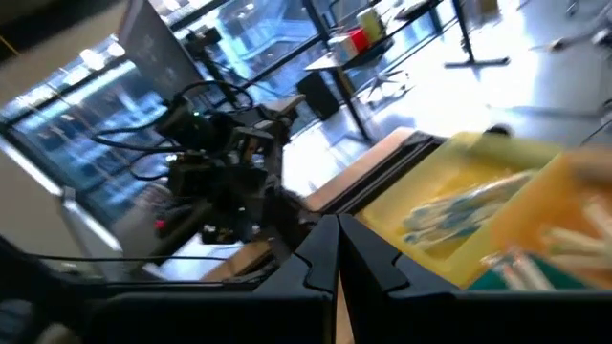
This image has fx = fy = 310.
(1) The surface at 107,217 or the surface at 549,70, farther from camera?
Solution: I think the surface at 107,217.
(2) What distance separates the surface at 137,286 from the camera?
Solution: Maybe 52 centimetres.
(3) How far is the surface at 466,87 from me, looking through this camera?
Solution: Depth: 279 centimetres.
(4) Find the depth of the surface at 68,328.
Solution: About 48 centimetres.
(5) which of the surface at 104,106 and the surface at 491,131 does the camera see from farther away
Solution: Farther: the surface at 104,106
